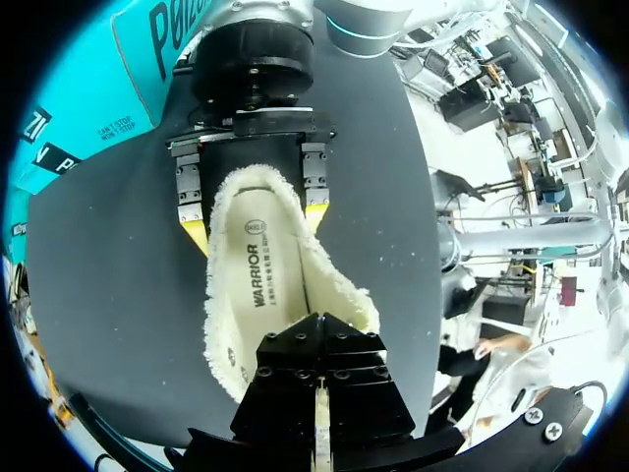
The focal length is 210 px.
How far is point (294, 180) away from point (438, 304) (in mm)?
273

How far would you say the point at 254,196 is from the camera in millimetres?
154

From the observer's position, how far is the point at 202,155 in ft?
0.542

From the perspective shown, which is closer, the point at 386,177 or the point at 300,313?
the point at 300,313

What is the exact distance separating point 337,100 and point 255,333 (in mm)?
283

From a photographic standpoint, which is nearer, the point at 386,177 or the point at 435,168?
the point at 386,177

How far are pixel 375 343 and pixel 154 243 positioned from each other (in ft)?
0.627

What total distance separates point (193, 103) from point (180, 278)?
18.6 cm

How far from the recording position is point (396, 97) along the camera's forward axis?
280 mm

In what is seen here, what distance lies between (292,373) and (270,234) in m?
0.113

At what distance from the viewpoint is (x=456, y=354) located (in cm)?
76.8

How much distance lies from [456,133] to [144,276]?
2.553 meters

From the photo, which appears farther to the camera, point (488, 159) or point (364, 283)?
point (488, 159)

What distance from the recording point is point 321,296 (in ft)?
0.436

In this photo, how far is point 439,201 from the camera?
91.5 centimetres

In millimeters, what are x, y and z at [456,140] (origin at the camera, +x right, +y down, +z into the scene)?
(1434, -1071, 1653)

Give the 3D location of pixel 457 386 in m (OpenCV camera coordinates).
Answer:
(0.803, 0.851, 0.789)

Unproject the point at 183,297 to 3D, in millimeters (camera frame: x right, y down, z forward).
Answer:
(-124, 50, 153)

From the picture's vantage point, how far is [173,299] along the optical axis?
14.9 cm

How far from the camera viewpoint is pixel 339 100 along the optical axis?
0.754ft

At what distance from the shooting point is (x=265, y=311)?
6.17 inches

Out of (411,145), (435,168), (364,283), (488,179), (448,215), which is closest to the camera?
(364,283)

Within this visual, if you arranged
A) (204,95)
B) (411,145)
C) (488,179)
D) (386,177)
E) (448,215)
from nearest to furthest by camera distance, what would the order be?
(204,95) → (386,177) → (411,145) → (448,215) → (488,179)
